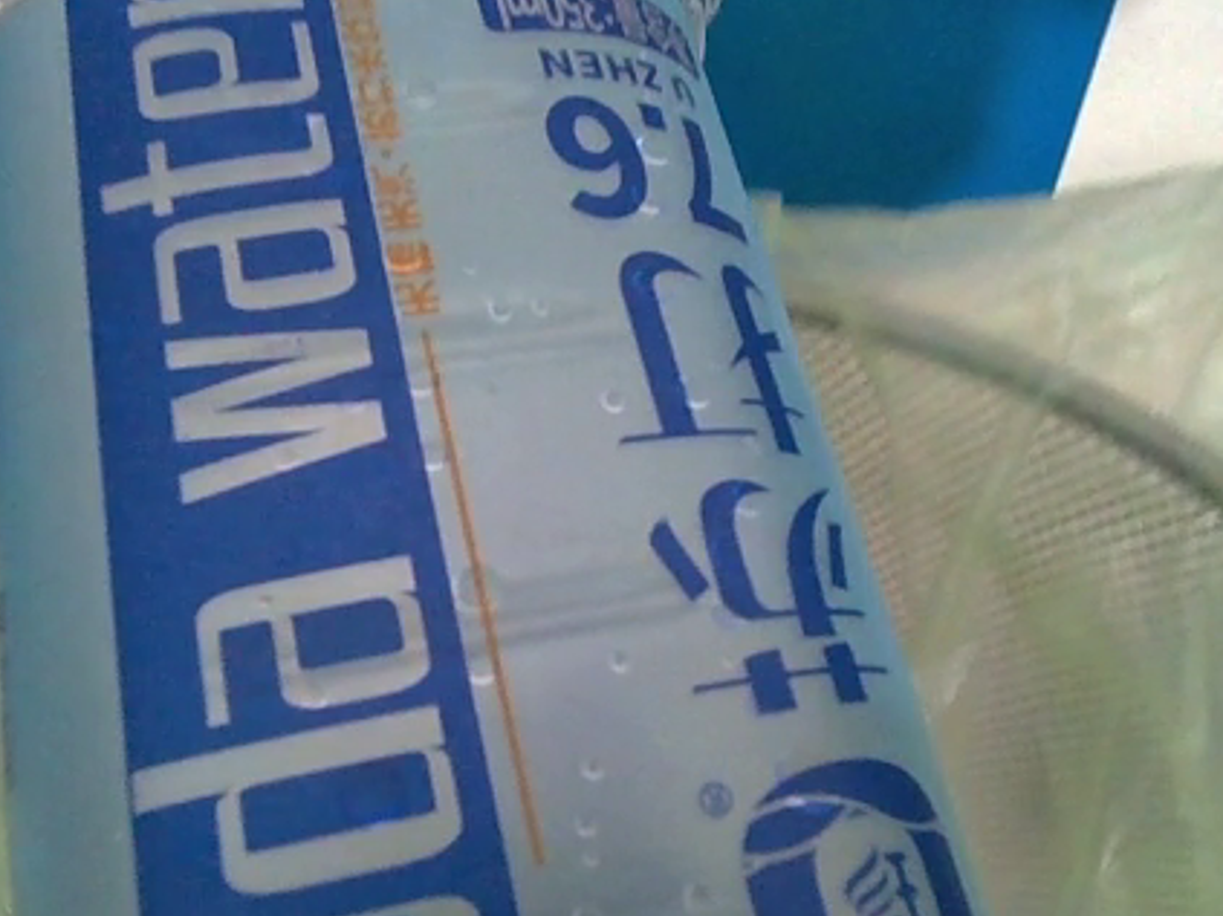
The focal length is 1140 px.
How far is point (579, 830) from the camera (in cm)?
5.9
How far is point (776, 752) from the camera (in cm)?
6.1
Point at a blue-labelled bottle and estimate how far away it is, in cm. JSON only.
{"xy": [495, 900], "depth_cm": 5.7}
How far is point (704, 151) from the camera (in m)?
0.079
